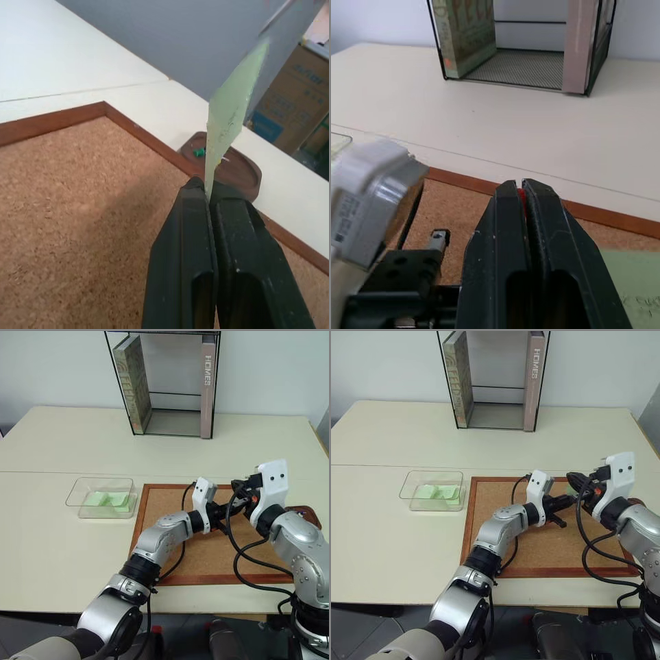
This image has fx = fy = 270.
Range to pixel (x=217, y=214)?
A) 0.566 metres
B) 0.138 metres
C) 0.068 metres
D) 0.279 metres

C)

Which has the larger depth value, the green note @ (x=234, y=116) or the small dark brown tray @ (x=243, y=174)?
A) the small dark brown tray
B) the green note

A)

Estimate, in the real 3D scene, the distance from the green note @ (x=234, y=116) to the green pin @ (x=199, y=153).
A) 0.184 metres
B) 0.262 metres
C) 0.129 metres
D) 0.373 metres

A)

Calculate the distance from pixel (x=126, y=50) to the small dark brown tray @ (x=243, y=174).
A) 0.587 metres
B) 0.356 metres

B)

What is the depth value of pixel (x=126, y=50)?
A) 1.042 metres
B) 2.126 metres
C) 0.510 metres

C)

